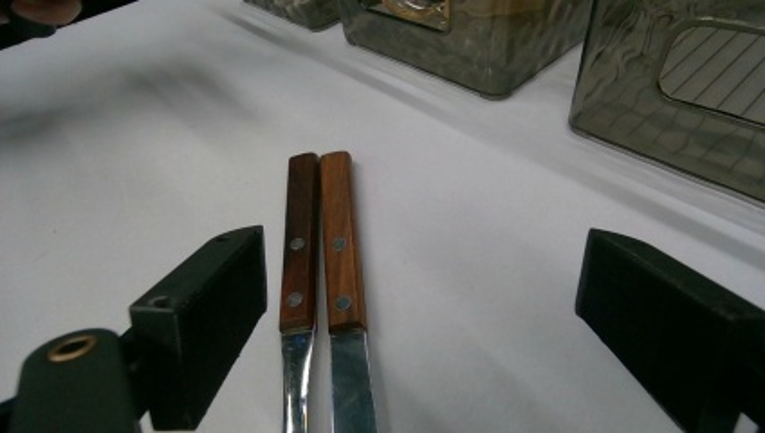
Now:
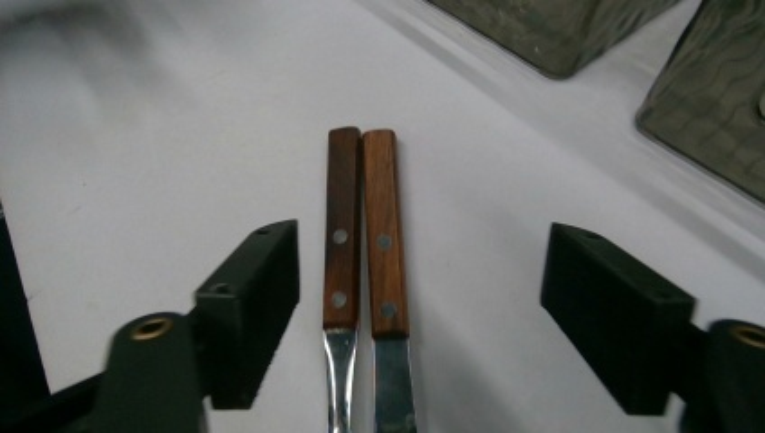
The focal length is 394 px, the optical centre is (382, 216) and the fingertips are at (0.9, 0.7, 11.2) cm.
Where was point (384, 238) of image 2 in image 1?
[339, 240]
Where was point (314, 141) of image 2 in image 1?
[277, 171]
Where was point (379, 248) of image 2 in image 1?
[335, 249]
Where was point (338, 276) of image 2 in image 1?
[294, 279]
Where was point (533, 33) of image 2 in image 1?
[471, 66]
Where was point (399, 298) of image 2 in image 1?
[354, 292]
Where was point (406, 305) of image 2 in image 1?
[363, 301]
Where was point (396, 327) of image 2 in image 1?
[351, 318]
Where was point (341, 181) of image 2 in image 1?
[299, 197]
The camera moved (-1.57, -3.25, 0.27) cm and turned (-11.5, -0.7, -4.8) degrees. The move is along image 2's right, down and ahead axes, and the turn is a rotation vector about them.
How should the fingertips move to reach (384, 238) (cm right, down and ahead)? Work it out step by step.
In image 1: (339, 240)
Lens distortion: small
With the camera's turn undone = (339, 240) rotated by (11.5, 0.7, 4.8) degrees = (345, 157)
Disparity in y = 157 - 238 = -81 px
Pixels from centre = 157 - 216 = -59 px
Depth = (focal length * move down - pixels from centre * move ahead) / disparity = (394 * (-3.25) - (-59) * 0.27) / (-81) = (-1280.5 - (-15.93)) / (-81) = -1264.57 / (-81) = 15.6 cm
Right of the camera = (x - centre x) * depth / focal length = (384 - 382) * 15.6 / 394 = 0.1 cm
Down from the camera = (y - centre y) * depth / focal length = (238 - 216) * 15.6 / 394 = 0.9 cm
Offset = (right, down, depth) - fingertips = (0.1, 0.9, 15.6) - (0.9, 0.7, 11.2) = (-0.8, 0.2, 4.4) cm
Would closing now pinch that exact spot? no
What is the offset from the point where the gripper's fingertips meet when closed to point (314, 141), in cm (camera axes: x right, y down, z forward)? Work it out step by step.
In image 1: (277, 171)
Lens distortion: small
With the camera's turn undone = (277, 171) rotated by (11.5, 0.7, 4.8) degrees = (285, 79)
Disparity in y = 79 - 141 = -62 px
Pixels from centre = 79 - 216 = -137 px
Depth = (focal length * move down - pixels from centre * move ahead) / disparity = (394 * (-3.25) - (-137) * 0.27) / (-62) = (-1280.5 - (-36.99)) / (-62) = -1243.51 / (-62) = 20.1 cm
Right of the camera = (x - centre x) * depth / focal length = (314 - 382) * 20.1 / 394 = -3.5 cm
Down from the camera = (y - centre y) * depth / focal length = (141 - 216) * 20.1 / 394 = -3.8 cm
Offset = (right, down, depth) - fingertips = (-3.5, -3.8, 20.1) - (0.9, 0.7, 11.2) = (-4.4, -4.5, 8.9) cm
Would closing now pinch that exact spot? no
